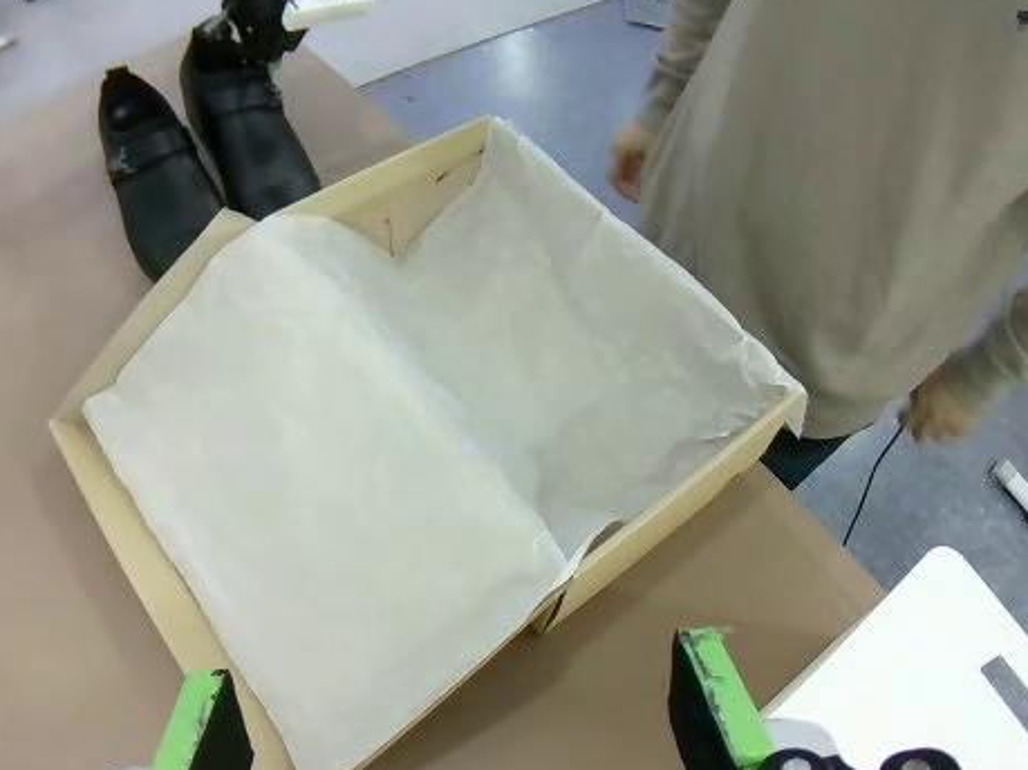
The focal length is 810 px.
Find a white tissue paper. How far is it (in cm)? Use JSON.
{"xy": [375, 448], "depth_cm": 47.7}
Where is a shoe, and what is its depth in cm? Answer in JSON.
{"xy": [171, 202], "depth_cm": 64.9}
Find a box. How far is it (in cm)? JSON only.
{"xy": [395, 198], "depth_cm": 61.8}
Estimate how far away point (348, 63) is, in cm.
234.4
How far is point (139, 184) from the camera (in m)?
0.651
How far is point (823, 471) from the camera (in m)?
1.548
